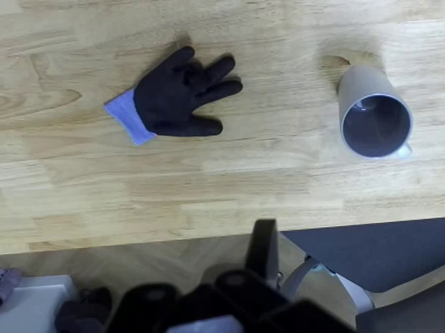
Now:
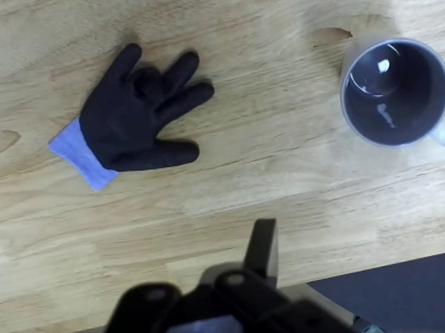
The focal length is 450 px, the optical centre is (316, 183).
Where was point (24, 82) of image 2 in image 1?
[92, 56]
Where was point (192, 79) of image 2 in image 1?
[227, 75]
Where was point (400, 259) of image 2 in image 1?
[356, 222]
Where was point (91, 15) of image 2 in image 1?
[156, 16]
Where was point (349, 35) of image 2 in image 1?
[348, 63]
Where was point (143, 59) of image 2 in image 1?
[194, 57]
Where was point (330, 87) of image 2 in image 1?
[328, 96]
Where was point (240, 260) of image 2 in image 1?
[238, 209]
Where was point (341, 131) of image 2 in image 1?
[330, 128]
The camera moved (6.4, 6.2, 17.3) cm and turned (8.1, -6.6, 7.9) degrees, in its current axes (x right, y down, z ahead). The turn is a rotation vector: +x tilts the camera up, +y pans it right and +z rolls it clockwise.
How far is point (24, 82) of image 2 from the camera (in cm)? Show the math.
Match in image 1: (92, 56)
Lens distortion: small
Corrected for the turn = (92, 56) rotated by (-8.1, 6.6, -7.9) degrees = (148, 153)
Disparity in x = 148 - 24 = 124 px
Pixels from centre = 148 - 316 = -168 px
Depth = (focal length * move right - pixels from centre * move ahead) / disparity = (450 * 6.4 - (-168) * 17.3) / 124 = (2880 - (-2906.4)) / 124 = 5786.4 / 124 = 46.7 cm
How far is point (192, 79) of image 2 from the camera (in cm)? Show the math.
Match in image 1: (227, 75)
Lens distortion: small
Corrected for the turn = (227, 75) rotated by (-8.1, 6.6, -7.9) degrees = (272, 151)
Disparity in x = 272 - 192 = 80 px
Pixels from centre = 272 - 316 = -44 px
Depth = (focal length * move right - pixels from centre * move ahead) / disparity = (450 * 6.4 - (-44) * 17.3) / 80 = (2880 - (-761.2)) / 80 = 3641.2 / 80 = 45.5 cm
